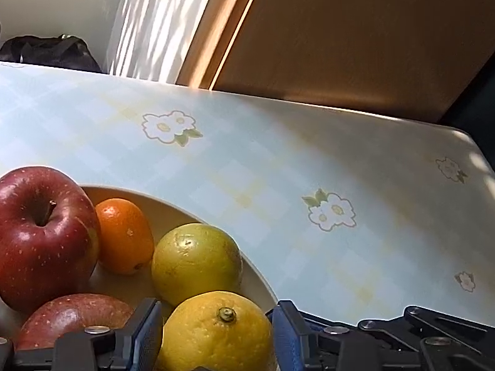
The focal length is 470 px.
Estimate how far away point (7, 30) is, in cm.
92.8
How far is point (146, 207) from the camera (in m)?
0.26
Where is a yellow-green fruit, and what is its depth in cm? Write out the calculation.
Position in the image: (194, 260)
Opposite edges: (151, 271), (239, 251)
Apparent span = √((239 - 151)² + (271 - 251)²) = 90 px
Real span ≈ 4.6 cm
Depth = focal length × real span / apparent span = 470 × 4.6 / 90 = 24.0 cm
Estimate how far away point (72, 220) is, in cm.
19.9
